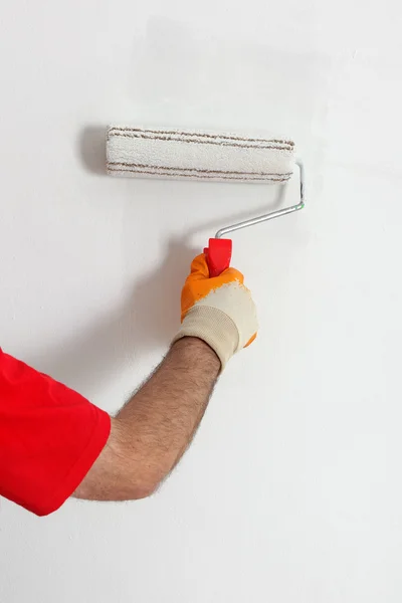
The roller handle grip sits 1.28 metres from the camera.
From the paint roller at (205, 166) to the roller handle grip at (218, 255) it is 0.12 metres.
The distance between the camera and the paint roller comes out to 1.24 metres.
